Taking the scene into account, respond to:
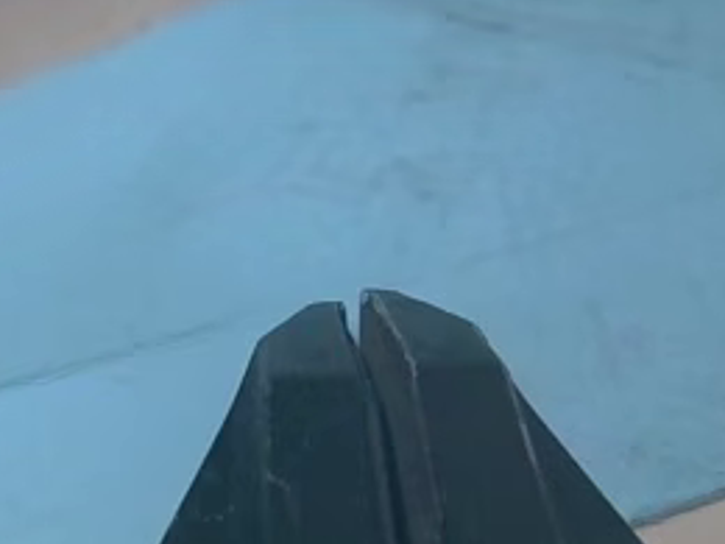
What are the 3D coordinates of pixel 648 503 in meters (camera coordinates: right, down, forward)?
(0.025, 0.020, 0.099)

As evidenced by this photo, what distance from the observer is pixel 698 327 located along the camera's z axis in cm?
10.7

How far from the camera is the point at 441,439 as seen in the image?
0.238 feet

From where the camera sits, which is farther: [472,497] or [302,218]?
[302,218]

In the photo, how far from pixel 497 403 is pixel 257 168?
0.059 m

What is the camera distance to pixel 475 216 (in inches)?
4.69

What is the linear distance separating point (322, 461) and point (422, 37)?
77 mm

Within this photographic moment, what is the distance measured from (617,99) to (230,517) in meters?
0.076

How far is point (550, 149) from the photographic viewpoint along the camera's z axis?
0.122 meters

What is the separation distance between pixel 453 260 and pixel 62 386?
43 millimetres

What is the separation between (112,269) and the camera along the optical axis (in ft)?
0.400

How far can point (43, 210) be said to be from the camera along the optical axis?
0.128m

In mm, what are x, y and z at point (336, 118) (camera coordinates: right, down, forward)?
(-3, -18, 129)

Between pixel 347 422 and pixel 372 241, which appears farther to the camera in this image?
pixel 372 241

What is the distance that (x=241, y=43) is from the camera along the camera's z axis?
13.9 centimetres

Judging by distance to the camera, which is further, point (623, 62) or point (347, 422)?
point (623, 62)

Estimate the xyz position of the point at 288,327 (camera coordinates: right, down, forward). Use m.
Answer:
(-0.006, 0.004, 0.088)

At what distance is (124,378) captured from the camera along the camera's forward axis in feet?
0.373

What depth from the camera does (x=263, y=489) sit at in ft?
0.223

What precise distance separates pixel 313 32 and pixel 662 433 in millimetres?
67
